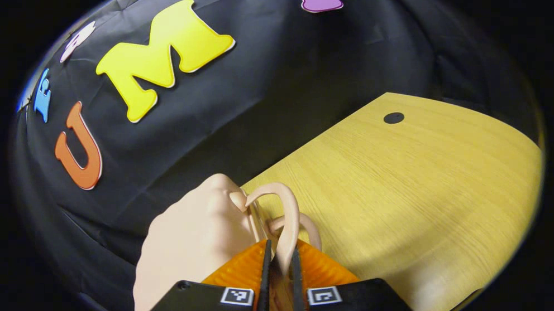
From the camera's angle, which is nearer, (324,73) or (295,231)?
(295,231)

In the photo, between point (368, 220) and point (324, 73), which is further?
point (324, 73)

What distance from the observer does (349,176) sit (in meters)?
0.30

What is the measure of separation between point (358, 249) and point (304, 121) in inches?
14.38

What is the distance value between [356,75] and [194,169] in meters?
0.54

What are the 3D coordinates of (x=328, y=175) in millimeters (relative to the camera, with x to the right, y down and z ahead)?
(102, 44, 337)

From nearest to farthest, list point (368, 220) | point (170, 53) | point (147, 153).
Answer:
point (368, 220) < point (170, 53) < point (147, 153)

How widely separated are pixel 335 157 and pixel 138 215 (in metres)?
0.63

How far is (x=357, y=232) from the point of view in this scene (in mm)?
198

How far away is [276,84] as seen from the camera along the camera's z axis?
395mm

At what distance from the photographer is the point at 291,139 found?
0.47 m

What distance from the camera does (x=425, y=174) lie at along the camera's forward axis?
194 mm

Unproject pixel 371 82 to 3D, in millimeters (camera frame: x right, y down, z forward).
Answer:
(286, -263, 446)

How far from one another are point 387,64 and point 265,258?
0.64 m

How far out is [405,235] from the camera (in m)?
0.15

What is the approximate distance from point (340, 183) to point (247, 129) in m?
0.26

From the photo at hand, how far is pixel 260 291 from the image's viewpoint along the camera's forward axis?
6.3 cm

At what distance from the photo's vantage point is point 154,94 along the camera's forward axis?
328 millimetres

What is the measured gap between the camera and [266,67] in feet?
1.22

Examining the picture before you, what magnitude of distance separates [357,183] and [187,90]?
42.4 cm

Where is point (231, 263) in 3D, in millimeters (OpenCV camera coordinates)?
(-30, 78, 91)

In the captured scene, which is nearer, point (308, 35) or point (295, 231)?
point (295, 231)

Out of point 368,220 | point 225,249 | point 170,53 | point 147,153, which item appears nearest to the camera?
point 225,249
